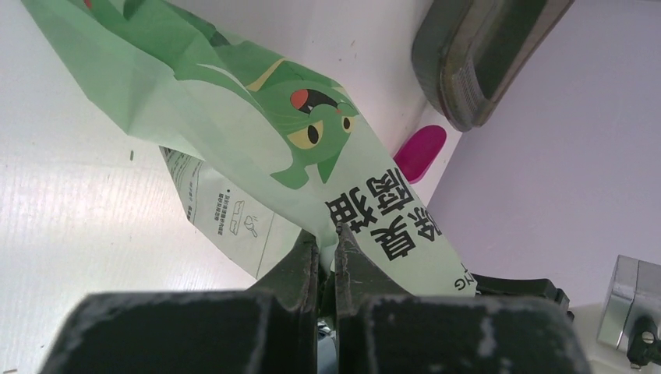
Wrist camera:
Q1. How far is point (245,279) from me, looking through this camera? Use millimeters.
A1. 445 millimeters.

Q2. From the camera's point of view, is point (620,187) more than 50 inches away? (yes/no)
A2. No.

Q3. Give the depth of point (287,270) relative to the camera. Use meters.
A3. 0.089 meters.

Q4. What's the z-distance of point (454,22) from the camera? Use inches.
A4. 16.9 inches.

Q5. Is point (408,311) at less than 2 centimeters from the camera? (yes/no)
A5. No.

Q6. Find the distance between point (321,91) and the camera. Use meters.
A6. 0.223 meters.

